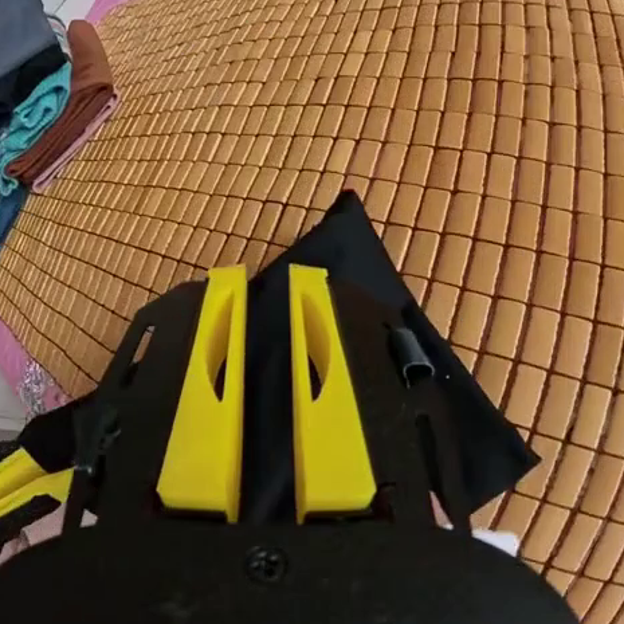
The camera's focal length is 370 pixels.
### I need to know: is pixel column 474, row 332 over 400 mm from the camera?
No

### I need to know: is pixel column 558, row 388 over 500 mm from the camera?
No

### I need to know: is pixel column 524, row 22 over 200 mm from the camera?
Yes

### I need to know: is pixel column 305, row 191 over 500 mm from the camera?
No

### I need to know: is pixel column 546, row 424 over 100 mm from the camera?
Yes

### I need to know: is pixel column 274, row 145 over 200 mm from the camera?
Yes

